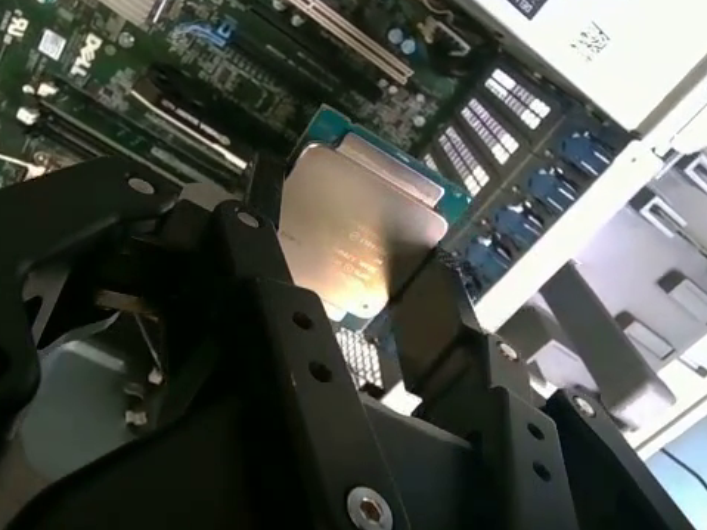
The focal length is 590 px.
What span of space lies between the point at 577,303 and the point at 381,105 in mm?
188

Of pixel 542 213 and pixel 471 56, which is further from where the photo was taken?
pixel 471 56

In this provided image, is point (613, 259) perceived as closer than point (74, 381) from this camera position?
No

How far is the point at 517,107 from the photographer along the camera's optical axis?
28.7 cm

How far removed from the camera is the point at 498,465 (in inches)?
3.33

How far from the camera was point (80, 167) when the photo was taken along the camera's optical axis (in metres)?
0.10

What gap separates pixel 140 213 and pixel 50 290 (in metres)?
0.02

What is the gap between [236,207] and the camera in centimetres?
11.2

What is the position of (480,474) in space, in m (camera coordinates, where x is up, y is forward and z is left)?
(-0.031, 0.087, -0.019)

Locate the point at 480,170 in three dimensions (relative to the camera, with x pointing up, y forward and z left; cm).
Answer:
(4.6, 28.8, -6.2)

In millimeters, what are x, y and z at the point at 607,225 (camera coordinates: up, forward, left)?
(29, 423, -181)

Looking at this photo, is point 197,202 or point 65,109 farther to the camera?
point 65,109

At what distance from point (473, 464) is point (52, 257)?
0.224ft

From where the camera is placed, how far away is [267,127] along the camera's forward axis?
351 mm

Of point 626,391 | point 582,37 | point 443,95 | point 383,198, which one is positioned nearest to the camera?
point 383,198

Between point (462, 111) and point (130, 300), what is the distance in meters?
0.28

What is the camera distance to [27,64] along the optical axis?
322 mm

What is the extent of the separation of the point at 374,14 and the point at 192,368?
0.910 feet

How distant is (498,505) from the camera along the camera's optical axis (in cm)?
7.8

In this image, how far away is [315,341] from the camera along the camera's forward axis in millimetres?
83

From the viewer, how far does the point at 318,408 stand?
72 mm

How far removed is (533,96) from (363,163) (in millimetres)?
173

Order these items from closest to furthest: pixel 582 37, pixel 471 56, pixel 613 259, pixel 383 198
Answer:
pixel 383 198
pixel 582 37
pixel 471 56
pixel 613 259
